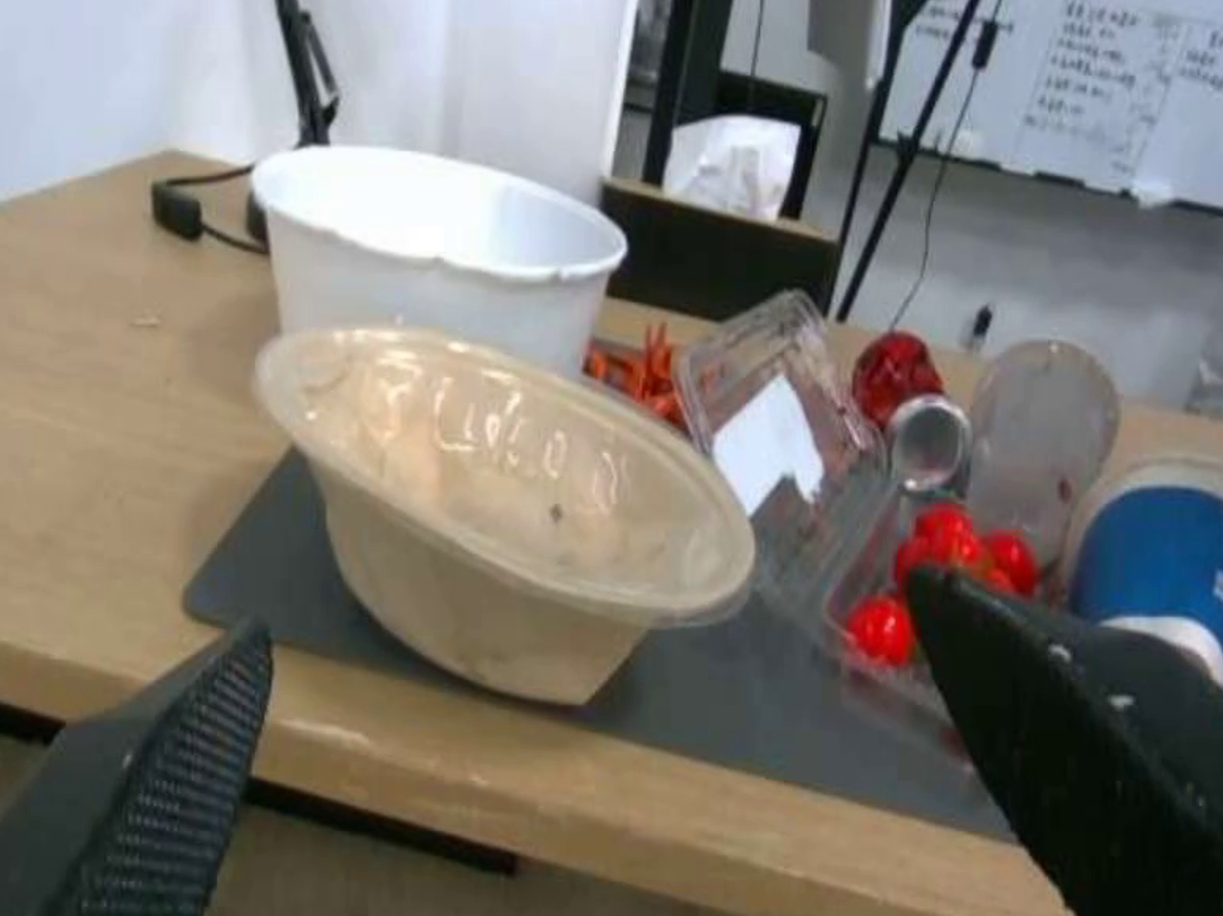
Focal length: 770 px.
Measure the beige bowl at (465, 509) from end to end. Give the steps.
True size ≈ 14.4 cm
Edges: (302, 450), (736, 607)
Size in the image = sqrt((736 - 302)^2 + (607 - 450)^2) = 462 px
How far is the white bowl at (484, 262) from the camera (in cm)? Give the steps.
True size ≈ 17.5 cm
Edges: (267, 229), (607, 281)
Size in the image = sqrt((607 - 267)^2 + (281 - 229)^2) = 344 px
Depth = focal length * true size / size in the image = 770 * 17.5 / 344 = 39.2 cm
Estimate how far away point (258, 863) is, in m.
1.082
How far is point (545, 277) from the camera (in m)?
0.376
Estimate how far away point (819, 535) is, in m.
0.363
